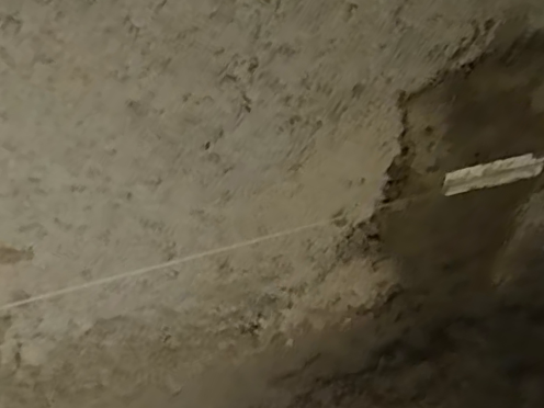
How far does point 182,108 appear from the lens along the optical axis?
0.415 meters

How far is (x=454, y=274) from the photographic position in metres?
0.733

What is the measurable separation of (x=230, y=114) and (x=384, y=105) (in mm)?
131

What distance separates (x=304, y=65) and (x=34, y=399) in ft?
1.157

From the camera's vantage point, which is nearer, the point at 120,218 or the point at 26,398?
the point at 120,218

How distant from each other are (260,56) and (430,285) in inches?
15.91

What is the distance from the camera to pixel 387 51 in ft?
1.521

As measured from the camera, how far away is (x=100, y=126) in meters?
0.396

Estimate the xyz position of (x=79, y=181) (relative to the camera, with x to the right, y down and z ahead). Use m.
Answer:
(-0.122, -0.014, 0.413)

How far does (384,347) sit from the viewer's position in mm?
753

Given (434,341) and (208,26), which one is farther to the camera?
(434,341)

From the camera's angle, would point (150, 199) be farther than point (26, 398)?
No

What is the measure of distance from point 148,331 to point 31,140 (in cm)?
22.4

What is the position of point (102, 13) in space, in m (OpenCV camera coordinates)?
(-0.093, -0.104, 0.358)

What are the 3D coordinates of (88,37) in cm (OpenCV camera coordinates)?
(-10.2, -9.2, 36.3)

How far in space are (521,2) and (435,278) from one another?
0.322 meters

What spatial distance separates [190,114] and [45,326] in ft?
0.653

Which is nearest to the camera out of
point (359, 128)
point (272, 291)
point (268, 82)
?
point (268, 82)

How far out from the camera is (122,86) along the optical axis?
389 mm

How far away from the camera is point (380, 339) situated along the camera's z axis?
2.441 feet

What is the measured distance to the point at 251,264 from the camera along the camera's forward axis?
55.4 centimetres

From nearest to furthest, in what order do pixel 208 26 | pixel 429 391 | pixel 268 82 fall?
pixel 208 26
pixel 268 82
pixel 429 391

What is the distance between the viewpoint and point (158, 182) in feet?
1.468
